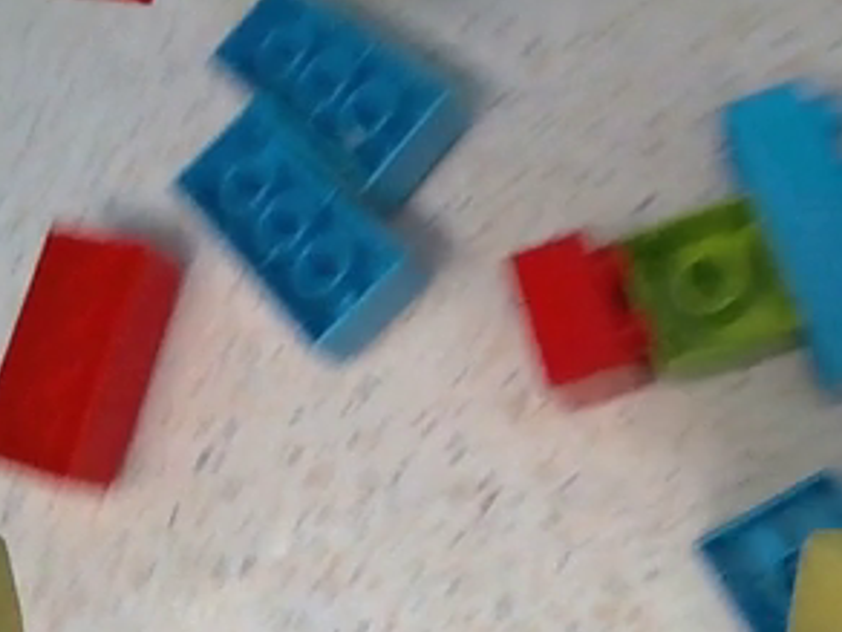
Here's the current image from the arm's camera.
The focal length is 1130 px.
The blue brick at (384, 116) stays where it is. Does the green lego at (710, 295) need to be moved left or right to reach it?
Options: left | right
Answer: left
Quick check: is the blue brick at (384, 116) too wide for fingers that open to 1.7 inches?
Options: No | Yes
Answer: No
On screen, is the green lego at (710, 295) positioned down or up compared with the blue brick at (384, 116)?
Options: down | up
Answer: down
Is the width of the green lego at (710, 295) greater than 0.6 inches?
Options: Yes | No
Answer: Yes
